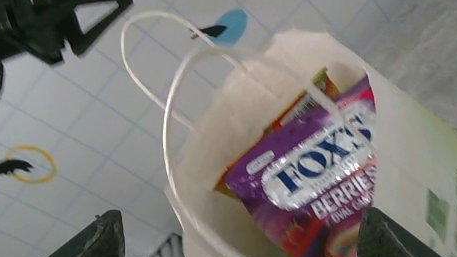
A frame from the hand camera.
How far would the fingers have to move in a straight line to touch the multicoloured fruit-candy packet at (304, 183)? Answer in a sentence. The Euclidean distance from the gripper fingertips to the multicoloured fruit-candy packet at (304, 183) is 19.0 centimeters.
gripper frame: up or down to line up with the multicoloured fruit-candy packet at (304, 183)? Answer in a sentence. To aim directly at the multicoloured fruit-candy packet at (304, 183), the end effector must shift, in its own frame, down.
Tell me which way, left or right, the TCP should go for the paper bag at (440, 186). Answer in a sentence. The paper bag lies to the gripper's right.
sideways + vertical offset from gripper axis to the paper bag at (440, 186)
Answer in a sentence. In the gripper's own frame, pointing the fingers straight at the paper bag at (440, 186) calls for a shift of 10.7 centimeters to the right and 6.5 centimeters down.
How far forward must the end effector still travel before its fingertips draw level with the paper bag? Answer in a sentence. The approach depth from the fingertips to the paper bag is about 9.4 centimeters.
